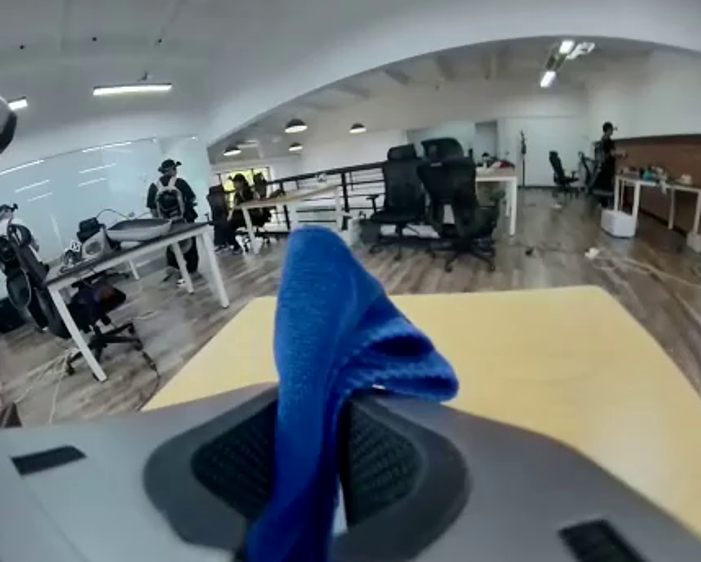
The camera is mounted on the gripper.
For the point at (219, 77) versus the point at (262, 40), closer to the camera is the point at (262, 40).
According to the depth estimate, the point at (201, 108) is 3.95 m from the camera.
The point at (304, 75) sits 2.79 m from the camera.
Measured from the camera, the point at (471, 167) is 1.58 m away.
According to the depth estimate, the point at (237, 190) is 3.46 m from the camera.
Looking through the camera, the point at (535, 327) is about 0.28 m away.
